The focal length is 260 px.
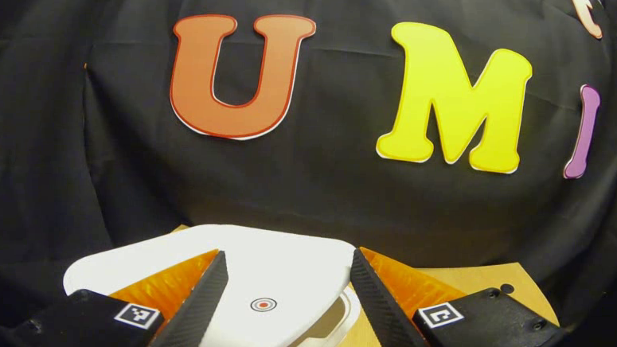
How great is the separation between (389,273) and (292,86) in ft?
1.319

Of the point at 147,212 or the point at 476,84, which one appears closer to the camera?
the point at 476,84

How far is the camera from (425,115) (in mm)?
412

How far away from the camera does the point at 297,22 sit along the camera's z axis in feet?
1.318

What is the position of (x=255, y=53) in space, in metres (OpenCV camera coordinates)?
(-0.099, -0.257, 0.426)

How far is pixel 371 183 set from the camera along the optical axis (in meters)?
0.469

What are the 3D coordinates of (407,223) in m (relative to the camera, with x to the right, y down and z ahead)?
(0.205, 0.121, 0.493)

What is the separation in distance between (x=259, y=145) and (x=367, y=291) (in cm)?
39.7

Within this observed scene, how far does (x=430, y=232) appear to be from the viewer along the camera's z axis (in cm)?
50.1

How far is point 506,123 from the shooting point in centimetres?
38.6

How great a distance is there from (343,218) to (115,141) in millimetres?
580

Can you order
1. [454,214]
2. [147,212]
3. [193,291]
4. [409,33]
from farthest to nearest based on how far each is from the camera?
1. [147,212]
2. [454,214]
3. [409,33]
4. [193,291]

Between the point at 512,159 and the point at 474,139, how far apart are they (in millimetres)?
118

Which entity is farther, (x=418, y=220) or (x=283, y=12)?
(x=418, y=220)

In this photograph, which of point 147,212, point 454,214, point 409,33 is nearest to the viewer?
point 409,33

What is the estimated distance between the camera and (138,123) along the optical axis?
18.71 inches

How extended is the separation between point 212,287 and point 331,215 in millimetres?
401

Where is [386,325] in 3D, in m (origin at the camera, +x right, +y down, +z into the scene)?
(0.034, 0.075, 0.087)

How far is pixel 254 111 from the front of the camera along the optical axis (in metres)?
0.454

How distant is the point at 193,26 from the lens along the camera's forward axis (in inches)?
16.40

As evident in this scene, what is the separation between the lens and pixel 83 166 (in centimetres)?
47.5

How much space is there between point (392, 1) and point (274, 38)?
249 millimetres

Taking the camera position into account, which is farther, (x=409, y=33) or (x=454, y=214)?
(x=454, y=214)
